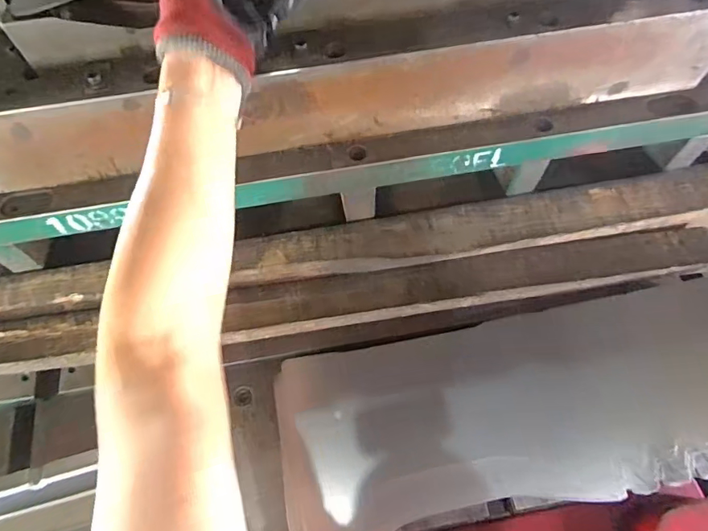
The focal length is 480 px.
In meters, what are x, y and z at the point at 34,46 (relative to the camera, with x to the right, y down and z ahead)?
(-0.305, -0.209, 0.447)

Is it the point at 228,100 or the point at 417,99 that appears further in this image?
the point at 417,99

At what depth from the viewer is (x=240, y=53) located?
365 mm

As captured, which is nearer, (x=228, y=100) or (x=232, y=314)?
(x=228, y=100)

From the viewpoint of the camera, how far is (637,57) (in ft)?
1.771

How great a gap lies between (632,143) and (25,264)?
0.806m

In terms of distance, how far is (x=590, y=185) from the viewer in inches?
26.81

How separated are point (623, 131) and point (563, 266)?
0.186 m

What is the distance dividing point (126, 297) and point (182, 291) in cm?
3.4

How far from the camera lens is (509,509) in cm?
60.1

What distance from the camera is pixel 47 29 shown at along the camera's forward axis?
0.439 m

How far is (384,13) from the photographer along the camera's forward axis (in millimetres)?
499

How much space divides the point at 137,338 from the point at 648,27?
56.5cm

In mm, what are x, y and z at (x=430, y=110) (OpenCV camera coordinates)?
(86, -178, 554)

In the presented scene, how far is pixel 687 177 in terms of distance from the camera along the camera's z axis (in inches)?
27.24

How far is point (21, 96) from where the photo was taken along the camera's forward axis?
1.517 ft

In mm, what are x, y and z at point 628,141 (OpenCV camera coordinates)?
(355, -162, 637)

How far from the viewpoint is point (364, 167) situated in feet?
1.885

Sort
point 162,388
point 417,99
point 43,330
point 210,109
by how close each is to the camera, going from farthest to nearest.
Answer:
point 43,330 > point 417,99 > point 210,109 > point 162,388

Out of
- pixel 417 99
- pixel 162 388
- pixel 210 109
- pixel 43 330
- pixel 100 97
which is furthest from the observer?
pixel 43 330

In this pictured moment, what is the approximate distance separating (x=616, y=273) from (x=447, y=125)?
1.035 feet

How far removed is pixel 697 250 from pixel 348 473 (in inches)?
21.93

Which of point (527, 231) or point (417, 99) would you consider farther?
point (527, 231)
